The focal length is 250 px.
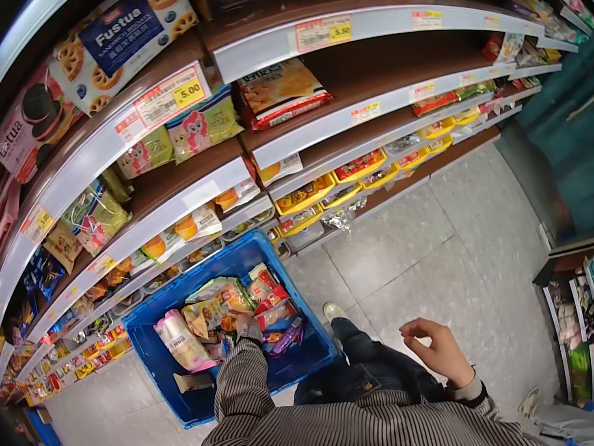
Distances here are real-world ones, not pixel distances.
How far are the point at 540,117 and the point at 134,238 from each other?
7.000 ft

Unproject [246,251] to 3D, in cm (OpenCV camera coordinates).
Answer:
(-17.8, 9.7, 85.8)

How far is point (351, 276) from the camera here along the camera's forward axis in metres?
1.33

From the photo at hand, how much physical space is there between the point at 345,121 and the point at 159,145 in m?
0.33

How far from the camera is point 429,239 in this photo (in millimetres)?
1367

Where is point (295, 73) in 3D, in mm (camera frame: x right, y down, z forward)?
(-12, -255, 373)

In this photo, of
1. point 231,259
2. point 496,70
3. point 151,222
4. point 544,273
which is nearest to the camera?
point 151,222

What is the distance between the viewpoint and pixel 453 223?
1.39 meters

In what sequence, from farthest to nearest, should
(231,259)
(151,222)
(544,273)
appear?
(544,273), (231,259), (151,222)

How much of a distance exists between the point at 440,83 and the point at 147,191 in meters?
0.63

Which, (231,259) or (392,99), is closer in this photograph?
(392,99)

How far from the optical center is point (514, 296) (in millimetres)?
1200

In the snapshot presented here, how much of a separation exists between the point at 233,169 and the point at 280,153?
3.37 inches

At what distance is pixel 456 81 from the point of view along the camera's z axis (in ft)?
1.41

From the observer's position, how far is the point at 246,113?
0.37m

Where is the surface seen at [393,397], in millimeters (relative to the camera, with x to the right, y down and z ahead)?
(154, 302, 328)

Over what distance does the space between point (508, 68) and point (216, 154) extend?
2.872 feet

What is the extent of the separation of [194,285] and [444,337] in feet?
2.28

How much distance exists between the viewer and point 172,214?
0.39 metres

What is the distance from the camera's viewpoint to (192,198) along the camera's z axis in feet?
1.27

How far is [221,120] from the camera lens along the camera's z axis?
35.6 centimetres

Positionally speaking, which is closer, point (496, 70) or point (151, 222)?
point (151, 222)

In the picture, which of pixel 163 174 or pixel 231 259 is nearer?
pixel 163 174
